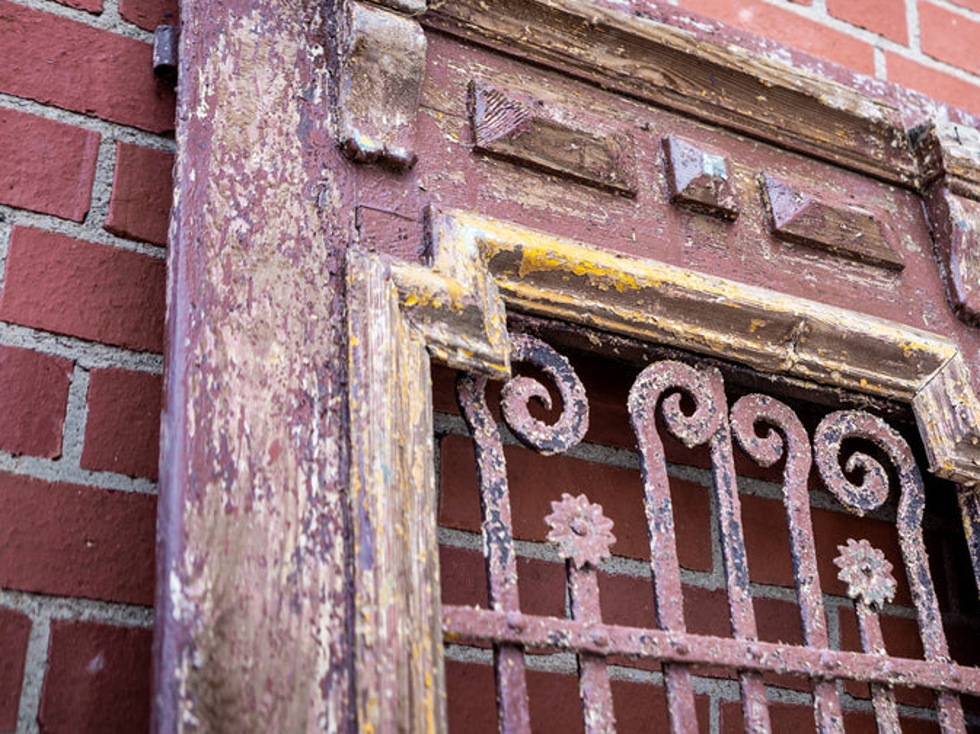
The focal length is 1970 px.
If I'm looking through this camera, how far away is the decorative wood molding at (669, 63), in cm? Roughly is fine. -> The z-distance from the camera to the decorative wood molding at (669, 63) is 150 cm.
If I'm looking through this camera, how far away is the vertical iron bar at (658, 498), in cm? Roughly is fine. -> The z-distance from the camera to the vertical iron bar at (658, 498) is 134 cm.
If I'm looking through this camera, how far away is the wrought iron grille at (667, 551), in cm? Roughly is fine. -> The z-distance from the camera to the wrought iron grille at (667, 551) is 132 cm.
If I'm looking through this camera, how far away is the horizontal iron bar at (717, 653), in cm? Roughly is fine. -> The z-distance from the camera to the horizontal iron bar at (717, 653) is 129 cm.
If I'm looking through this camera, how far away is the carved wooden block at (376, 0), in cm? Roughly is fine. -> The z-distance from the camera to the carved wooden block at (376, 0) is 136 cm.
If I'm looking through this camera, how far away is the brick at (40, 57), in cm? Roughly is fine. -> The z-distance from the camera to the brick at (40, 57) is 134 cm.
